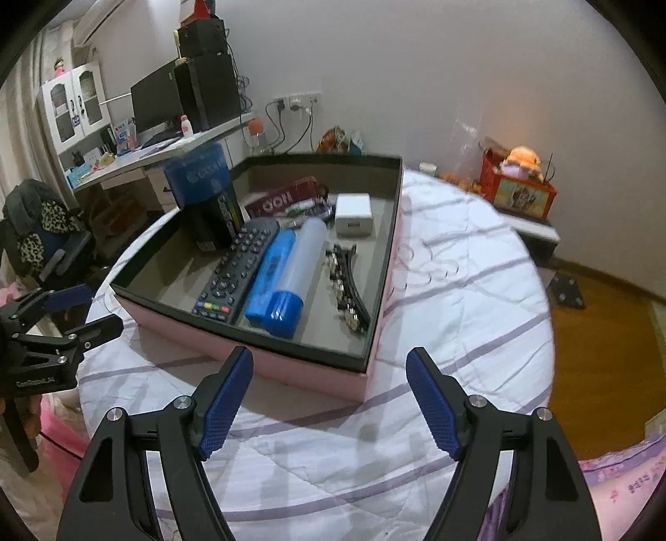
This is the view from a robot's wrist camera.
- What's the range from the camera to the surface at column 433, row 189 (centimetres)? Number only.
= 34.1
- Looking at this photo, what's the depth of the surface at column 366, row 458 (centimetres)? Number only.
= 12.4
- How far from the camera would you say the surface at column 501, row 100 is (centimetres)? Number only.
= 69.9
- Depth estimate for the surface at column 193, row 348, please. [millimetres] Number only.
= 184
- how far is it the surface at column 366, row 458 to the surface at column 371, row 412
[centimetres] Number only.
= 3.1
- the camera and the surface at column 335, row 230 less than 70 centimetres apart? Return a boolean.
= True
